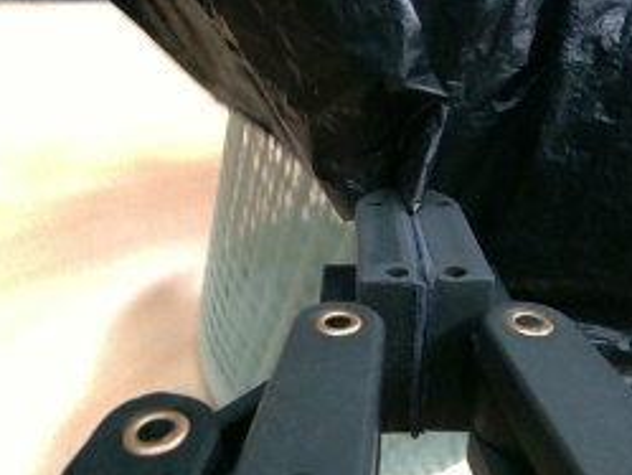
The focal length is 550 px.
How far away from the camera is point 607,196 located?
0.14 meters

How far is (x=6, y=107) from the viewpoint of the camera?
41.5 centimetres

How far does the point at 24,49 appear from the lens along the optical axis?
479 mm

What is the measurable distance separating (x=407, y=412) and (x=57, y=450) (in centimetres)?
23.0

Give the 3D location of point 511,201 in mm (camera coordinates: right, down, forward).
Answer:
(48, -9, 132)

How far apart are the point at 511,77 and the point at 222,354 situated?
189mm

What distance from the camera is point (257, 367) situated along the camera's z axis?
24.1cm

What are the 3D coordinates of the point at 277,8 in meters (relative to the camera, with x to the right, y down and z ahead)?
(-0.007, -0.043, 0.102)

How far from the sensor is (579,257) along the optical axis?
5.32 inches

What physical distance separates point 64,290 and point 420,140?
0.28m

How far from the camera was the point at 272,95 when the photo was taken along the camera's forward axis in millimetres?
119

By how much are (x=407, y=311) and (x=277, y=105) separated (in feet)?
0.20

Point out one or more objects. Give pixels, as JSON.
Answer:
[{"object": "white mesh bin", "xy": [265, 255]}]

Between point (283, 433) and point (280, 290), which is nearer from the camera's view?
point (283, 433)

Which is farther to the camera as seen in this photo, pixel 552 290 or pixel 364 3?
pixel 552 290

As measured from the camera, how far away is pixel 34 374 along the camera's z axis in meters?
0.28

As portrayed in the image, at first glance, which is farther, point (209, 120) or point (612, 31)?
point (209, 120)

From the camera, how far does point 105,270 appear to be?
341 mm
